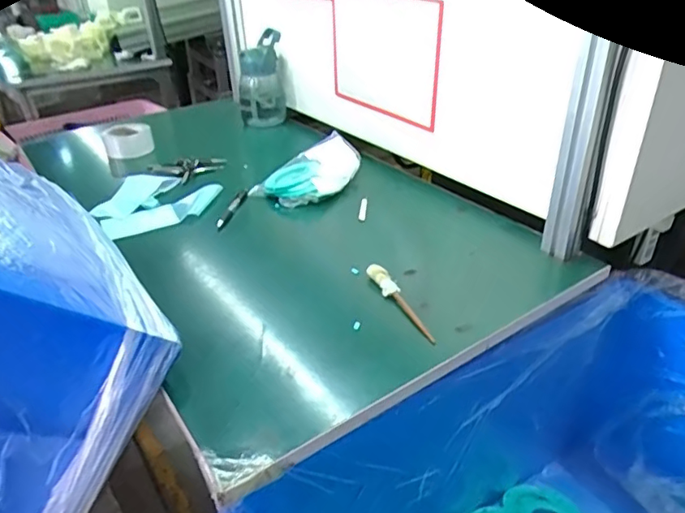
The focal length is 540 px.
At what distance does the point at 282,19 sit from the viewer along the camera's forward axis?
1.31 metres

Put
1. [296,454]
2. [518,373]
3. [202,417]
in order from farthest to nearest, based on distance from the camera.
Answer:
[518,373]
[202,417]
[296,454]

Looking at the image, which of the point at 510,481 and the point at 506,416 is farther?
the point at 510,481

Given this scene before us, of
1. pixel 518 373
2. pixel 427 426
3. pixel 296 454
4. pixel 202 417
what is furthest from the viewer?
pixel 518 373

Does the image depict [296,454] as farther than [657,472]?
No

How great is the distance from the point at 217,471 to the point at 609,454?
0.77m

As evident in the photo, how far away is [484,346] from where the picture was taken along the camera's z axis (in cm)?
66.4

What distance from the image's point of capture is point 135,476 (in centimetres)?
131.4

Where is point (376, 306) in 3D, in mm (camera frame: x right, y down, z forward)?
(45, 67, 728)

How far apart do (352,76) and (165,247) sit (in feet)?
1.88

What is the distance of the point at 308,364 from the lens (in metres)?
0.64

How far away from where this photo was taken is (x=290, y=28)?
1322 mm

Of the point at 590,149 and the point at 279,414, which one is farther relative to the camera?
the point at 590,149

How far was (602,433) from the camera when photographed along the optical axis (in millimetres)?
979

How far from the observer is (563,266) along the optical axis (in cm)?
80.0

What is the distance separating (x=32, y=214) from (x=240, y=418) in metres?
0.30

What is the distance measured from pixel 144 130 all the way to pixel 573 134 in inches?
37.15

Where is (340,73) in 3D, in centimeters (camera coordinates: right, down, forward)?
(-0.4, -40.0, 118.8)

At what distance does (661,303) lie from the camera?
2.674 feet

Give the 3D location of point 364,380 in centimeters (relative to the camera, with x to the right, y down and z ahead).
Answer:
(2.5, 13.9, 61.2)

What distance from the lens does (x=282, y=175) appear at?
106.1 centimetres

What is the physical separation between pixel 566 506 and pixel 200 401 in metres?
0.70

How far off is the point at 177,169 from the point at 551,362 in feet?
2.67
